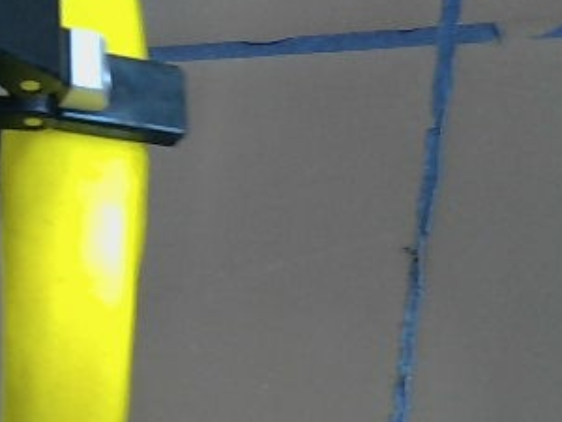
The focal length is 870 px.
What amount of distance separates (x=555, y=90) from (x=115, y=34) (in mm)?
250

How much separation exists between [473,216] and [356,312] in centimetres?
7.1

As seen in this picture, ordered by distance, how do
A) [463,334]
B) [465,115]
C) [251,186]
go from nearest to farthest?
[463,334] < [465,115] < [251,186]

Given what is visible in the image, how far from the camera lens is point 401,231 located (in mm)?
440

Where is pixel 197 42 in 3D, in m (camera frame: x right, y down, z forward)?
(-0.049, -0.097, 0.511)

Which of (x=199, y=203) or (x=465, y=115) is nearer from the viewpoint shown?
(x=465, y=115)

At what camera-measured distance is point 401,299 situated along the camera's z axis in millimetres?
431

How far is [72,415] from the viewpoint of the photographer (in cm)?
22.5

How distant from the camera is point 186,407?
1.498 feet

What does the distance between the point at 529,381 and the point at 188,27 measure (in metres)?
0.273

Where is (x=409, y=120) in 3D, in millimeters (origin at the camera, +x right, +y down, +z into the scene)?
(63, -44, 453)

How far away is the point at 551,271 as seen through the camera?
1.348 ft

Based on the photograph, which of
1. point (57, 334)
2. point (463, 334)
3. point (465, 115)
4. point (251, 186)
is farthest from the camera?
point (251, 186)

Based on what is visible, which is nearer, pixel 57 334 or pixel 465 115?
pixel 57 334

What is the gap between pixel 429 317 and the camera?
0.424m

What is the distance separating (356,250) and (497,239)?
0.067 m

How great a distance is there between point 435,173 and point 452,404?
0.112m

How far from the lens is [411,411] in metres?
0.415

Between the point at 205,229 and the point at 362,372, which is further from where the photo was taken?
the point at 205,229

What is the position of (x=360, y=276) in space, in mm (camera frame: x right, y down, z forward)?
(39, 33, 441)

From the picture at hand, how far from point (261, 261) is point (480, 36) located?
154 millimetres

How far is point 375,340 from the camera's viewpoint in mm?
430

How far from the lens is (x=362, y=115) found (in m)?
0.463
